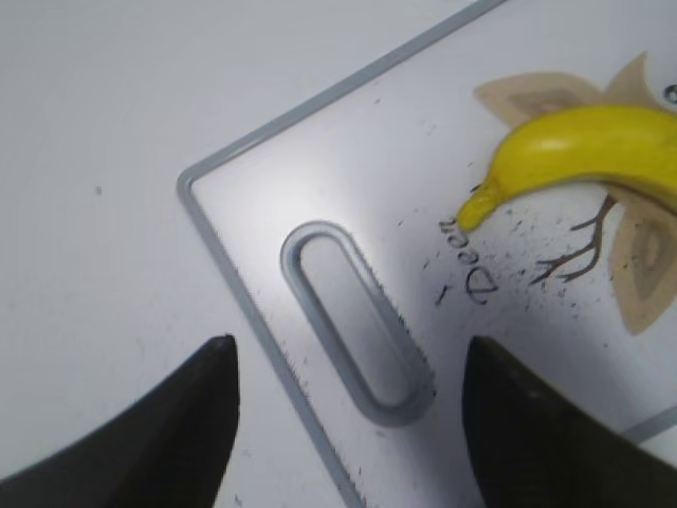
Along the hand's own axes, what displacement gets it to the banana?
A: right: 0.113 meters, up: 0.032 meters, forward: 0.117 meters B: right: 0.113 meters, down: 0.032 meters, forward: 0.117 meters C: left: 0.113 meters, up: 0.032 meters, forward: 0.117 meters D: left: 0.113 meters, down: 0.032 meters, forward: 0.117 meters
A: right: 0.113 meters, up: 0.032 meters, forward: 0.117 meters
